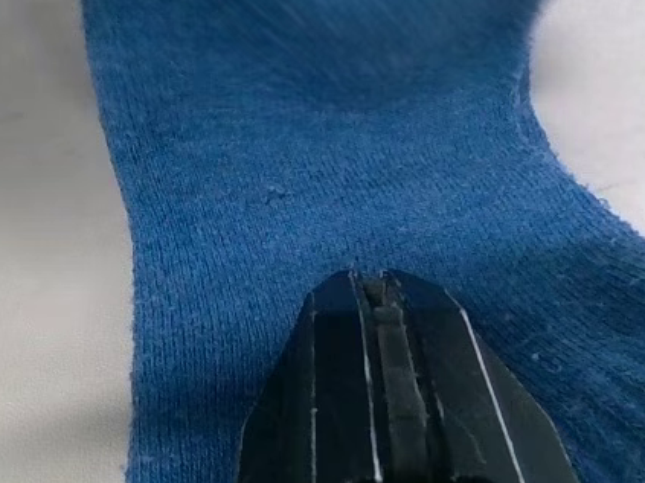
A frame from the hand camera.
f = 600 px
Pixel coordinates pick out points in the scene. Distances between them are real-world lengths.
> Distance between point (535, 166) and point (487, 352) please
About 1.9 inches, straight-line.
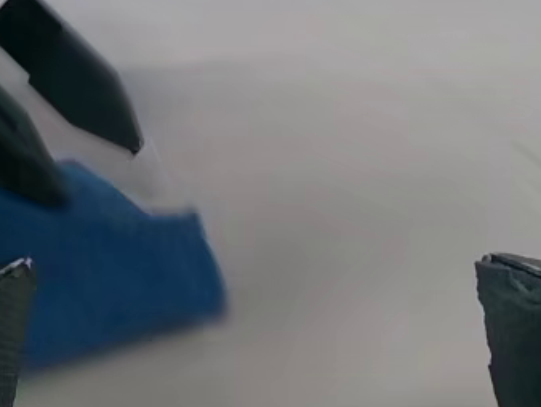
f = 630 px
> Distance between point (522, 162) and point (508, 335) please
About 9.9 inches, straight-line.
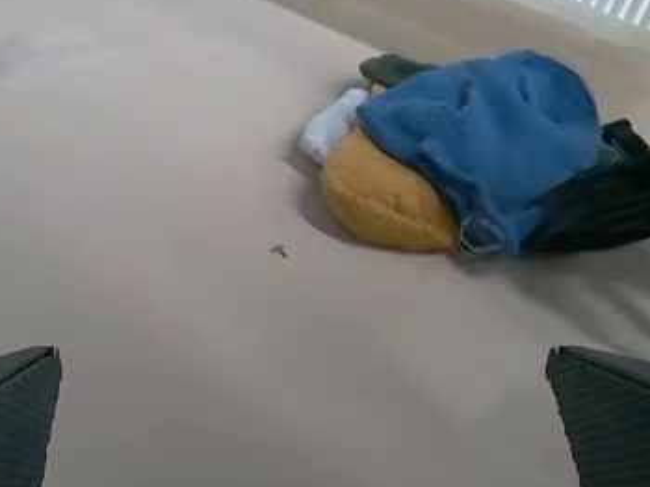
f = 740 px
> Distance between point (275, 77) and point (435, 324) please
About 8.6 inches, straight-line.
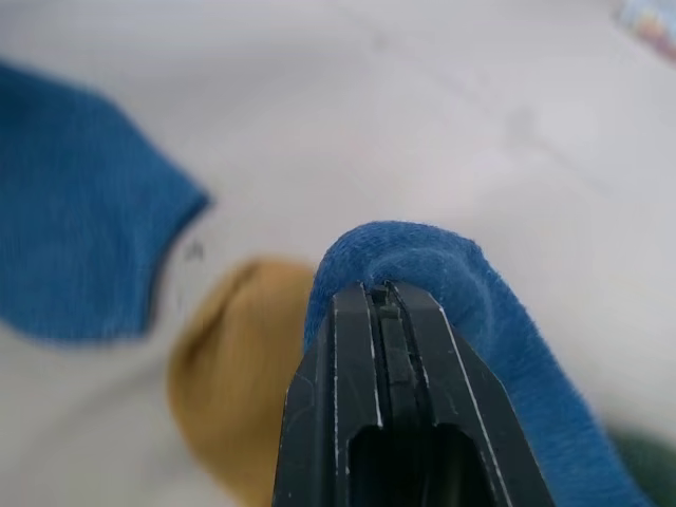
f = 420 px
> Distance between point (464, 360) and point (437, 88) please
About 9.7 inches, straight-line.
